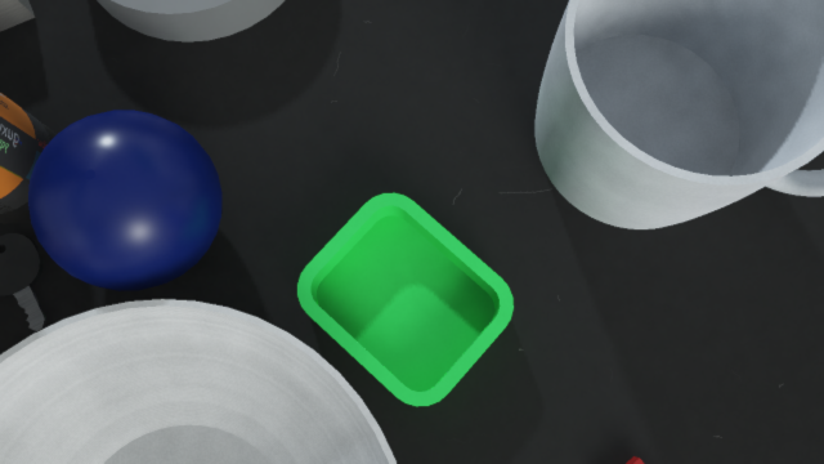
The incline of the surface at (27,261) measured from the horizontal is 0°.
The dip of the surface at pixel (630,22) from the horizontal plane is 85°.
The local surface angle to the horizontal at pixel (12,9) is 90°.
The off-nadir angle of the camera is 12°.
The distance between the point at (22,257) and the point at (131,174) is 9.2 cm.
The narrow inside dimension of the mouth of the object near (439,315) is 4.9 cm.
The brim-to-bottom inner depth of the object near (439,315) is 1.6 cm.
